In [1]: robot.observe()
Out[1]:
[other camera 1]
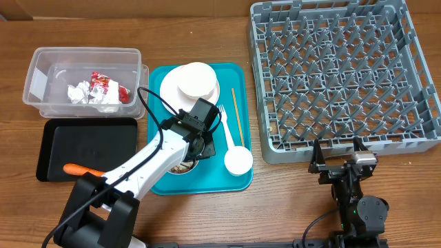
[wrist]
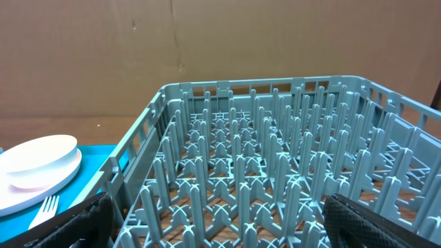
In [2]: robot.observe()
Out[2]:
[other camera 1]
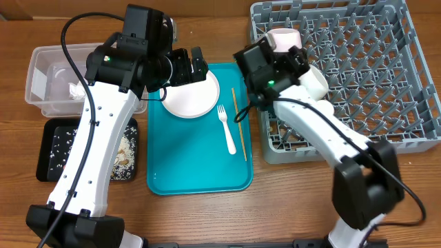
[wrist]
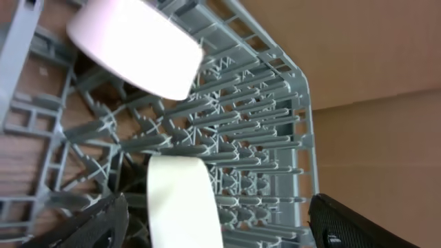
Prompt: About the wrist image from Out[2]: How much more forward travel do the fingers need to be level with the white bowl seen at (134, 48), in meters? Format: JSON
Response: {"value_m": 0.104}

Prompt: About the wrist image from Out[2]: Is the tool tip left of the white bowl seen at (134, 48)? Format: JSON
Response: {"value": false}

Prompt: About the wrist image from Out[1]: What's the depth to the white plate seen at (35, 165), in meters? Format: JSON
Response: {"value_m": 0.369}

